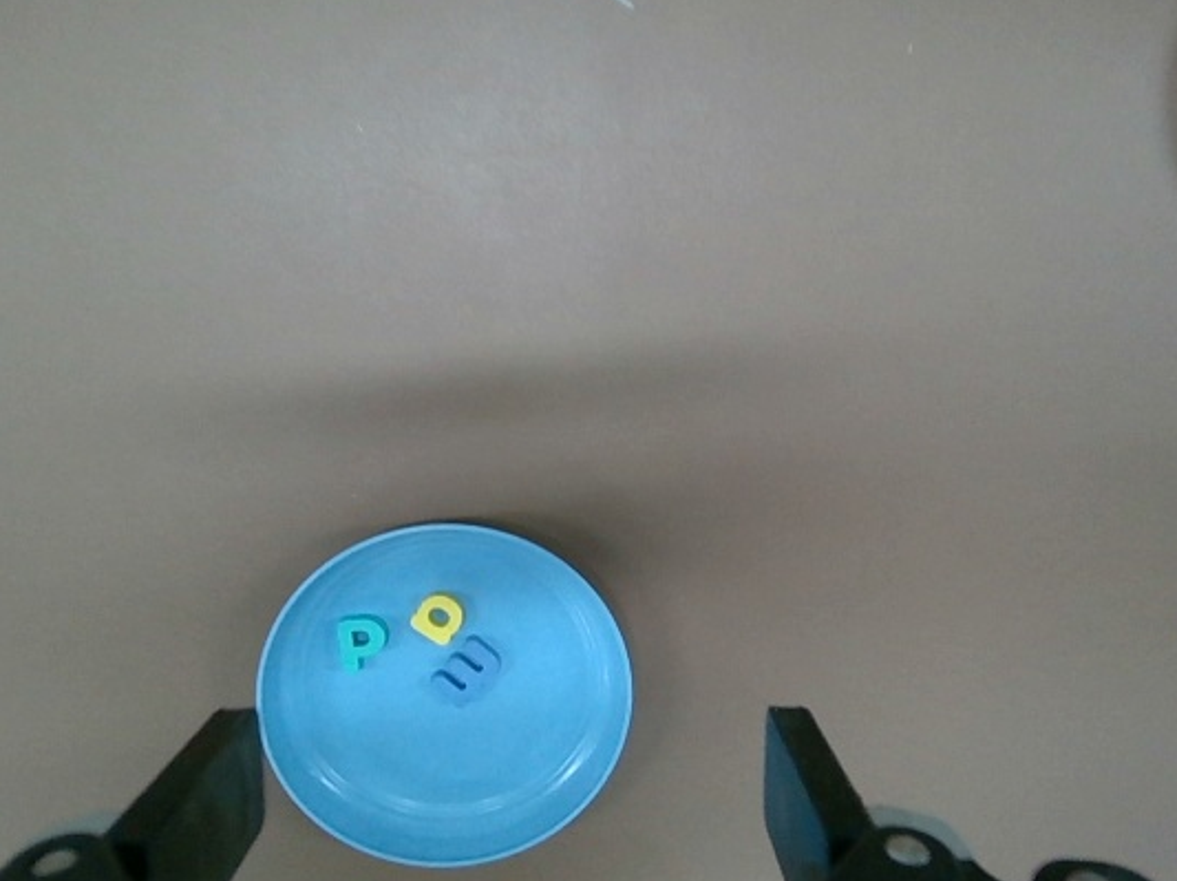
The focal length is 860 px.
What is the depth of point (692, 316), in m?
0.450
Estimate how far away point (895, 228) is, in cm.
44.9
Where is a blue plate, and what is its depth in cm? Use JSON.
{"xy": [447, 740], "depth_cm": 47.6}
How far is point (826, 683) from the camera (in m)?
0.493
